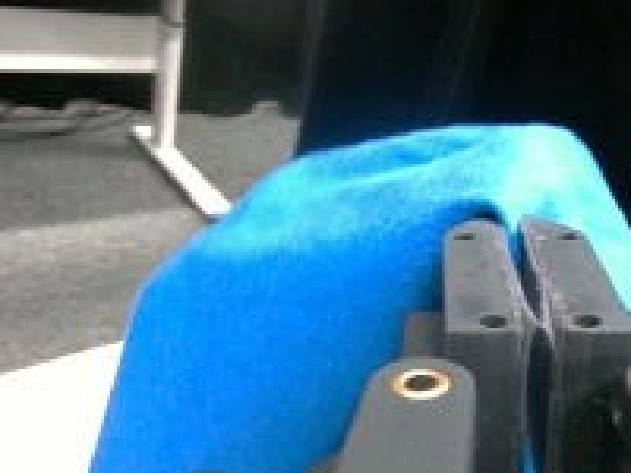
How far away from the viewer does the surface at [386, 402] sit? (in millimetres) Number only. 68
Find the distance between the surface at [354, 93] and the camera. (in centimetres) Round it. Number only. 144
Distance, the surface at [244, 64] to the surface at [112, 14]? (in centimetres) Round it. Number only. 49
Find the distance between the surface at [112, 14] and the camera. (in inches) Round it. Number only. 75
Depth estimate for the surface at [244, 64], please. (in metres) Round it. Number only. 2.29
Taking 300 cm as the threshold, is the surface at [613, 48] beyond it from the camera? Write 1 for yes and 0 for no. 0
